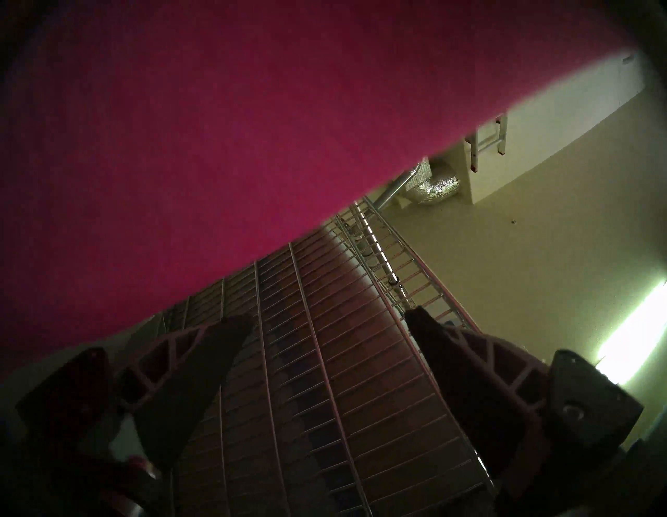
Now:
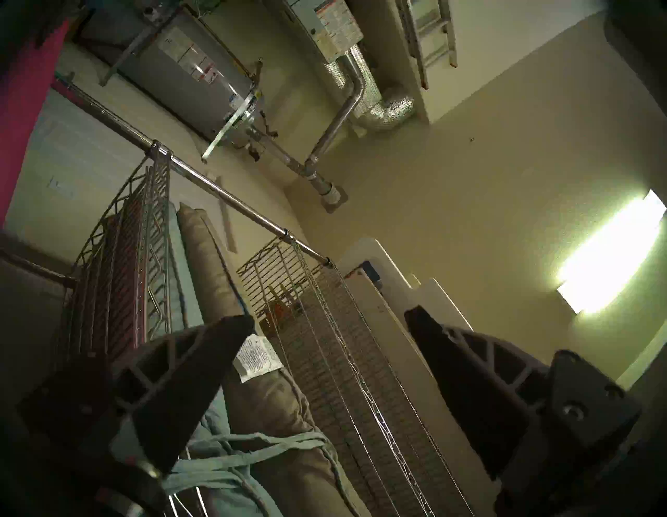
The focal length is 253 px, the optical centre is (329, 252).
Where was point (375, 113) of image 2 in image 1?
[423, 188]
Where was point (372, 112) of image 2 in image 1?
[421, 187]
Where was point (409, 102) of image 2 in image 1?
[455, 182]
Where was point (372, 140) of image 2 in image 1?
[414, 212]
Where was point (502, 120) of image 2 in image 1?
[542, 207]
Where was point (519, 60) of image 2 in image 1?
[558, 151]
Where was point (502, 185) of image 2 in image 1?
[542, 267]
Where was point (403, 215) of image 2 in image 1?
[444, 286]
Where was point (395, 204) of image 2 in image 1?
[436, 274]
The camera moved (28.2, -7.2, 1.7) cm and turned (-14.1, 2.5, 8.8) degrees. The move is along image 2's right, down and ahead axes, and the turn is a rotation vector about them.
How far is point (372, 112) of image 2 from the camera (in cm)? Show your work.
In image 1: (421, 187)
Lens distortion: small
With the camera's turn undone = (421, 187) rotated by (14.1, -2.5, -8.8) degrees = (401, 102)
Disparity in x = 401 − 372 = 29 px
Pixels from centre = 401 − 329 = 72 px
Depth = (focal length × move right − pixels from centre × move ahead) ÷ disparity = (253 × 28.2 − 72 × 1.7) ÷ 29 = (7134.6 − 122.4) ÷ 29 = 7012.2 ÷ 29 = 241.8 cm
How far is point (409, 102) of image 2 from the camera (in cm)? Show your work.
In image 1: (455, 182)
Lens distortion: too large to triangulate
Estimated depth ≈ 242.7 cm
